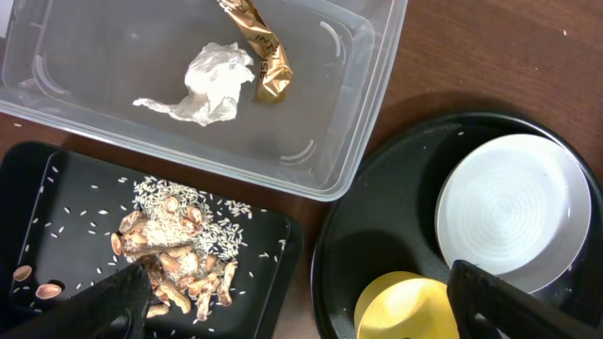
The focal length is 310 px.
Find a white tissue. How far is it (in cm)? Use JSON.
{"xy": [219, 72], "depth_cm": 26.1}
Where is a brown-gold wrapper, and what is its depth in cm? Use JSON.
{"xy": [275, 70], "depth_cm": 28.5}
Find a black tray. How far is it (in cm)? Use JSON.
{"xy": [378, 240], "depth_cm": 34.7}
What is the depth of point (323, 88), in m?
0.325
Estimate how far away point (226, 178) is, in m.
0.323
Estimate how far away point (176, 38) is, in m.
0.305
